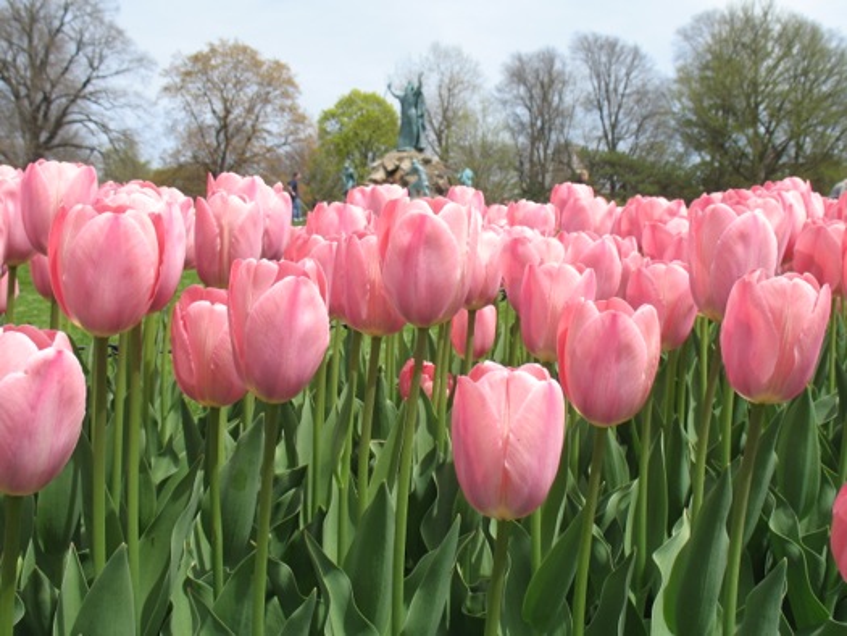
<question>Depth reading at the tulip leaf at (x=241, y=493) (meters)?</question>
<answer>0.804 m</answer>
<question>Depth-wise, which is further back, the pink tulip at (x=507, y=438) or the tulip stem at (x=133, y=460)?</question>
<answer>the tulip stem</answer>
<question>is the pink tulip at (x=507, y=438) over 0.08 m wide
True or false?</question>
<answer>false</answer>
<question>Give your best guess for how wide the tulip stem at (x=133, y=460) is. Give it in meters.</question>
<answer>0.007 m</answer>
